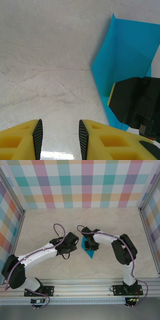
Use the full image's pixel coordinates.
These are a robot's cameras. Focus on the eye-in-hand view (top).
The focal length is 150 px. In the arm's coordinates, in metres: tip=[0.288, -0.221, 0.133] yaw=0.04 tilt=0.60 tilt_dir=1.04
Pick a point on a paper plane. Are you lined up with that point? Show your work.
Paper plane: at (129, 54)
Spot straight below the gripper: (31, 101)
Error right in the image ≈ 0.165 m
Error up in the image ≈ 0.071 m
Image right, in the arm's axes = (cos(yaw), sin(yaw)) = (cos(0.04), sin(0.04)) = (0.999, 0.040)
Image up, in the arm's axes = (-sin(yaw), cos(yaw)) = (-0.040, 0.999)
Move = error right × image right + error up × image up = 0.165 × (0.999, 0.040) + 0.071 × (-0.040, 0.999) = (0.162, 0.078) m
Goal = tip + move = (0.288, -0.221) + (0.162, 0.078) = (0.450, -0.143) m
Distance to move = √(0.162² + 0.078²) = 0.180 m
Lined up (within 0.02 m)? 0.180 ≥ 0.02, so no
